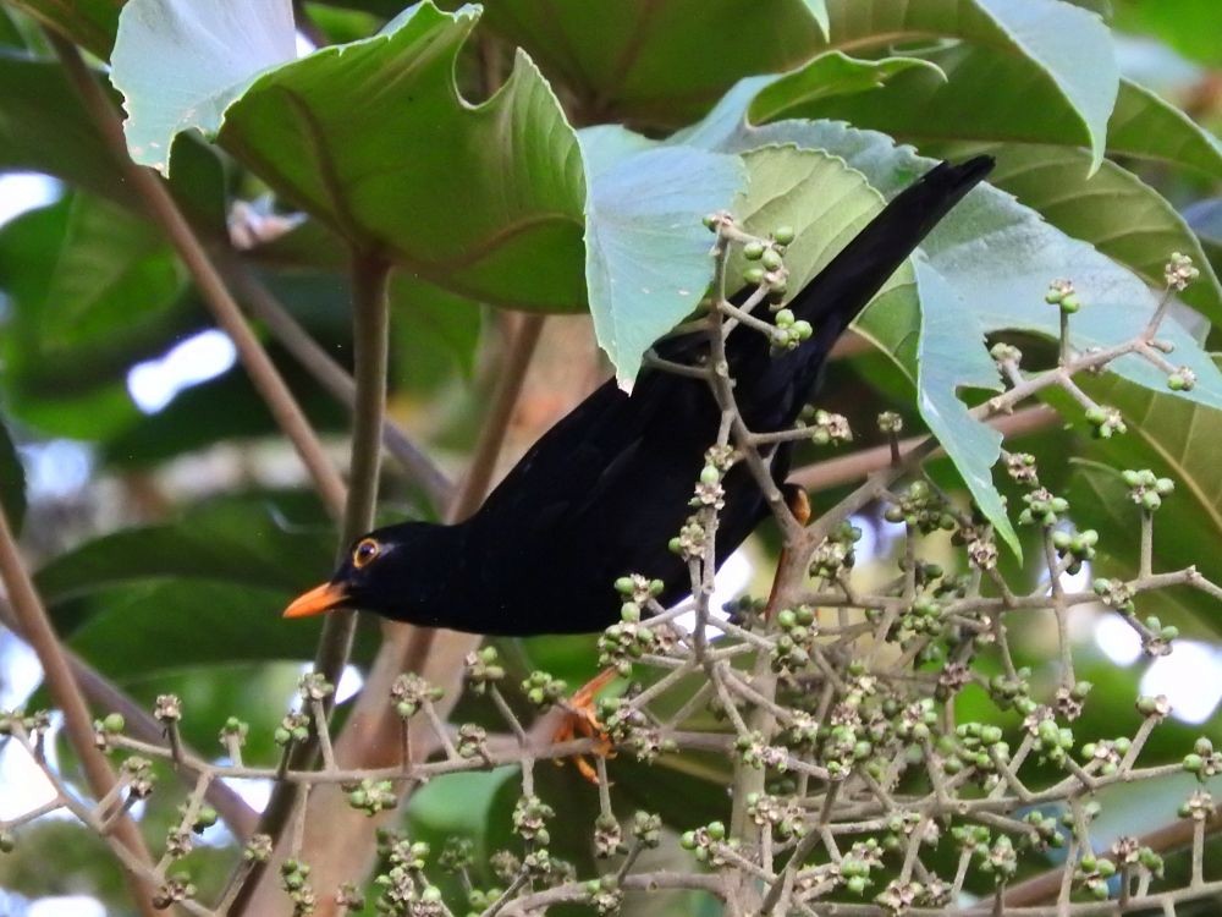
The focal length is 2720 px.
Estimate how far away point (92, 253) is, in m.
0.971
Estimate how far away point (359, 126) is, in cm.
62.6
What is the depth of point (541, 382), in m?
0.786
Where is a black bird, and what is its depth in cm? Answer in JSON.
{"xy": [627, 470], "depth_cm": 75.2}
